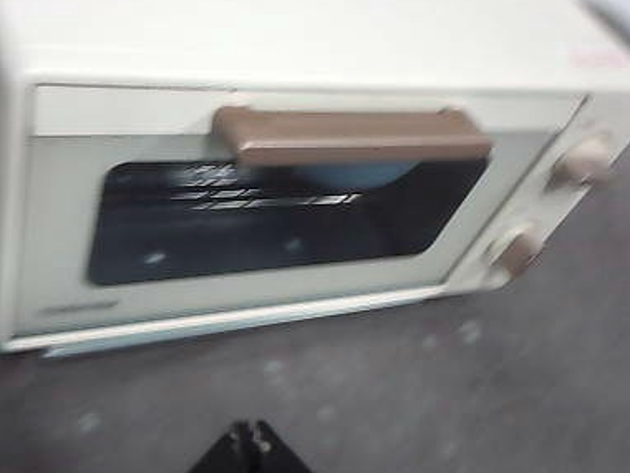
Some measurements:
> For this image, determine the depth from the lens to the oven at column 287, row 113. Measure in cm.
33.1 centimeters.
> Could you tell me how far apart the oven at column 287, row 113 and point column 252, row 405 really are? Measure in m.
0.199 meters.
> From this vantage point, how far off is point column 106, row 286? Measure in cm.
38.5 centimeters.
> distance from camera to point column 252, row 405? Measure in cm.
45.2 centimeters.
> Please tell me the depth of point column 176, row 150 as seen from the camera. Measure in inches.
13.0 inches.
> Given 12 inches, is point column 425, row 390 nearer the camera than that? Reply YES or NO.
NO.
